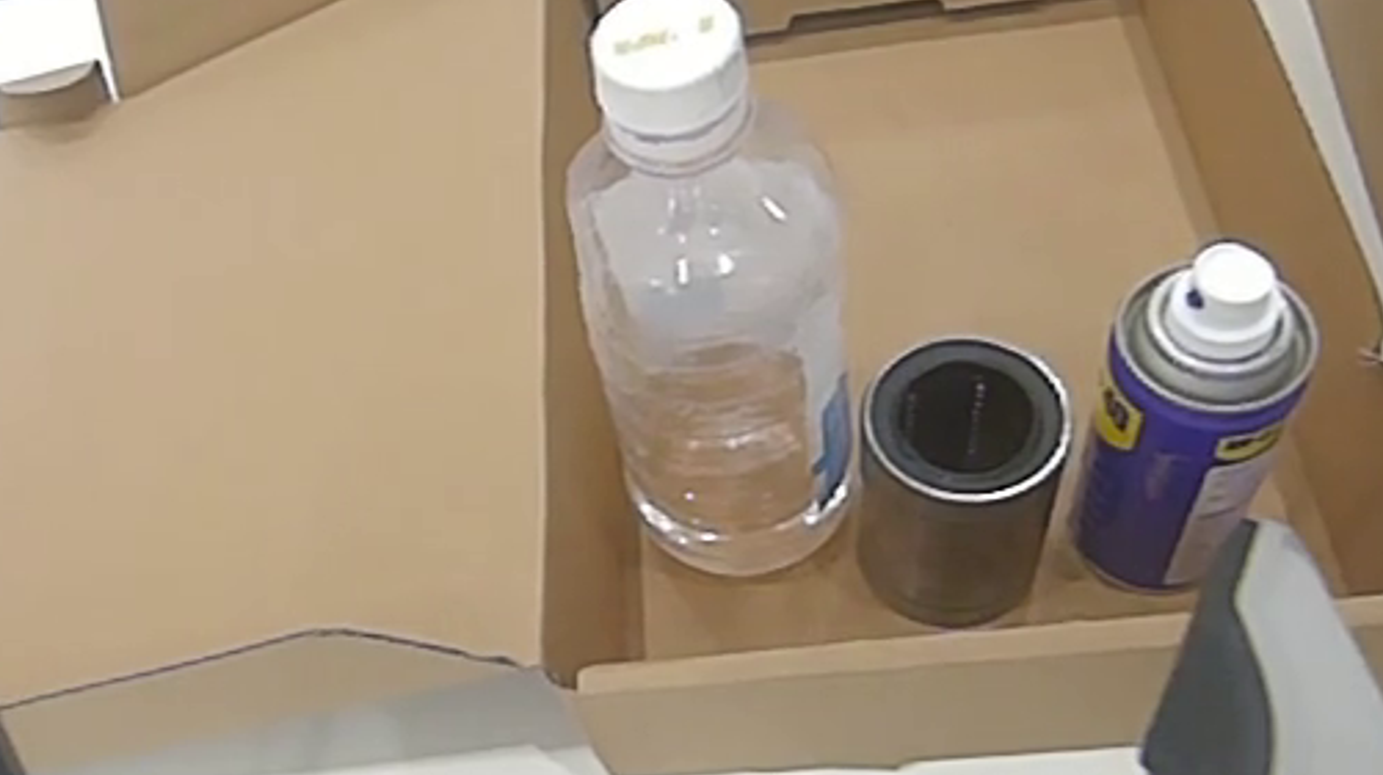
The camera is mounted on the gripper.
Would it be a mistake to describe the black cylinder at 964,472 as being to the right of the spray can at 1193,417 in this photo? yes
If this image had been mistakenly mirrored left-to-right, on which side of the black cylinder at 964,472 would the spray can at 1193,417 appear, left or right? left
